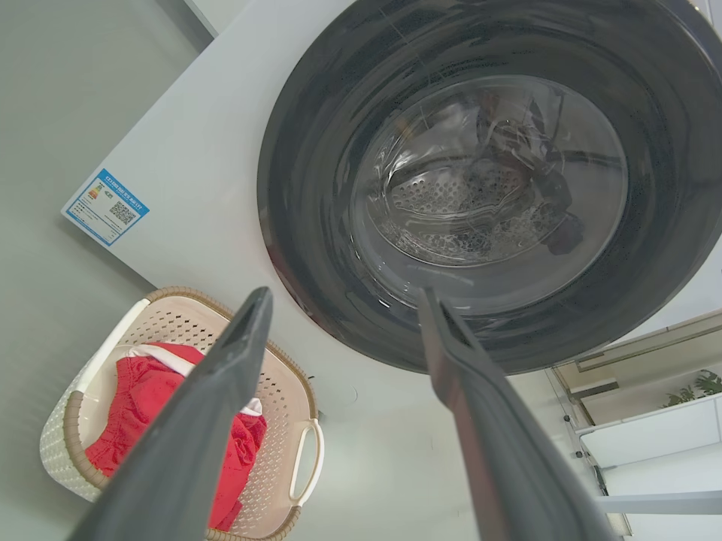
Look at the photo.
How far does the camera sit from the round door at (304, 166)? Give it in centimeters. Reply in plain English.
Depth: 36.7 cm.
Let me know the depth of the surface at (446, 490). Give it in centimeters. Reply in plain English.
I'd estimate 106.8 cm.
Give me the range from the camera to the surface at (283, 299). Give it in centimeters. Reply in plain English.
Depth: 50.2 cm.
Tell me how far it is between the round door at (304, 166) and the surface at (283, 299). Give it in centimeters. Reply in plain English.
~20.4 cm
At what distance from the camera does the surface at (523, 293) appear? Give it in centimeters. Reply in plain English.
Around 49.2 cm.
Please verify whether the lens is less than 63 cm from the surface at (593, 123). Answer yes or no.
yes
